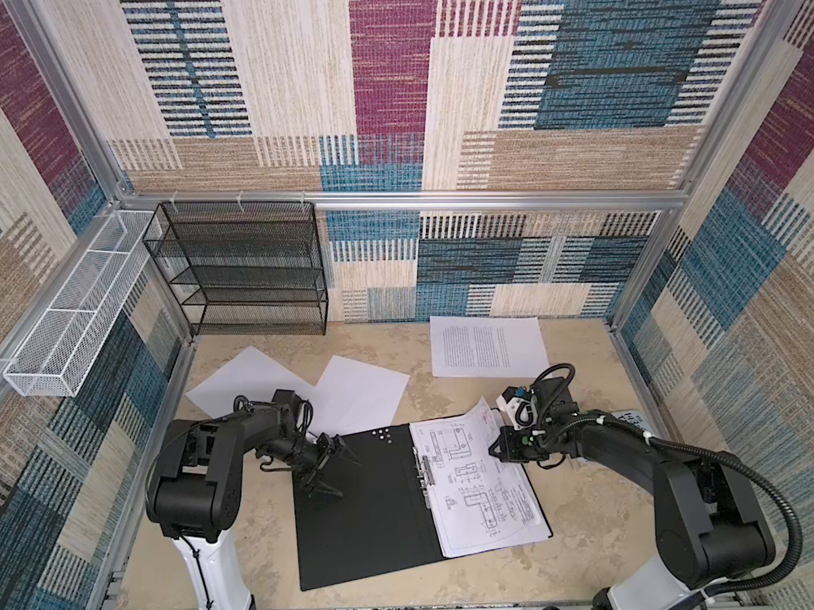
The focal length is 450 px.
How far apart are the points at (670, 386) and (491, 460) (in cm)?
47.7
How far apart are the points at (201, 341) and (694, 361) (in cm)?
119.5
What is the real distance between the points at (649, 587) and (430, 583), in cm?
37.6
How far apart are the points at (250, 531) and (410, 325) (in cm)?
66.4
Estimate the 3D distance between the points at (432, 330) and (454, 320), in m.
0.083
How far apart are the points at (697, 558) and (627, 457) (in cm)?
14.5
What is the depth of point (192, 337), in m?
1.245
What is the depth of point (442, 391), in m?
1.100
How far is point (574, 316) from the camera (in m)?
1.268
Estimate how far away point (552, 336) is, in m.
1.212
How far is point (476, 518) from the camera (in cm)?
89.0
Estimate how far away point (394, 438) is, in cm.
100.0
